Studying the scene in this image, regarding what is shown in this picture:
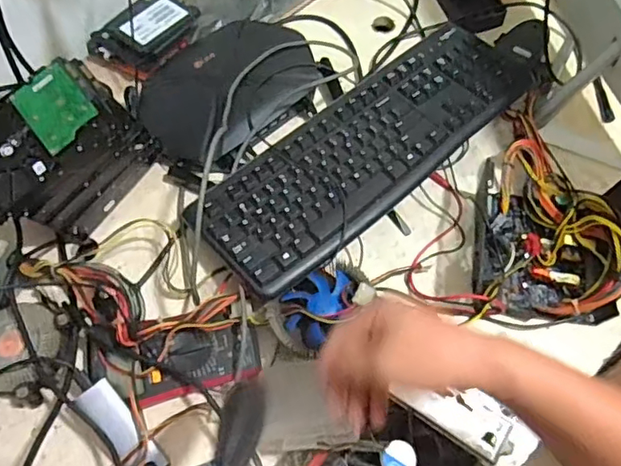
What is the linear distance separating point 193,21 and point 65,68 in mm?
214

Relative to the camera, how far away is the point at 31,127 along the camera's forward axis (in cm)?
52.5

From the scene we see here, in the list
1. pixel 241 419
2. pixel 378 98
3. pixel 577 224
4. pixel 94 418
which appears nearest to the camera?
pixel 241 419

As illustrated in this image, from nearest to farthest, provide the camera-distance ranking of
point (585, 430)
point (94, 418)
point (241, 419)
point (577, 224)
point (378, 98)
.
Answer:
point (585, 430)
point (241, 419)
point (94, 418)
point (577, 224)
point (378, 98)

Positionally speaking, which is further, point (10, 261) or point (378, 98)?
point (378, 98)

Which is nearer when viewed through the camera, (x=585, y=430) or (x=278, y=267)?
(x=585, y=430)

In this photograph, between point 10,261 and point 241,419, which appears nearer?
point 241,419

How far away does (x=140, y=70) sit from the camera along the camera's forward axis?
68.4cm

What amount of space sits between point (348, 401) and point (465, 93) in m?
0.411

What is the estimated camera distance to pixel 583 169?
2.275 ft

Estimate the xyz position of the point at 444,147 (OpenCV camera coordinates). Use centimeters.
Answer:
(15.5, -9.8, 63.3)

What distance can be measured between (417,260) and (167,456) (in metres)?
0.337

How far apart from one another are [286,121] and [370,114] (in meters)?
0.110

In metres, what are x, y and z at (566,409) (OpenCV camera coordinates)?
(0.158, 0.108, 0.330)

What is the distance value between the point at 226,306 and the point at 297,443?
0.159 metres

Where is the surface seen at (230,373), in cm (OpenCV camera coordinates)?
(-8.0, 14.3, 56.0)

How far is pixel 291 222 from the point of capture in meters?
0.588

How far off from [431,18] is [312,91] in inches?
8.13

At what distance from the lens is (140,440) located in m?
0.532

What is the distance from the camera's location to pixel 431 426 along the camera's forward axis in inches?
20.44

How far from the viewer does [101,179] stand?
58.8cm

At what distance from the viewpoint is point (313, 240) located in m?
0.576

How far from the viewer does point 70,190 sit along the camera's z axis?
1.838 ft
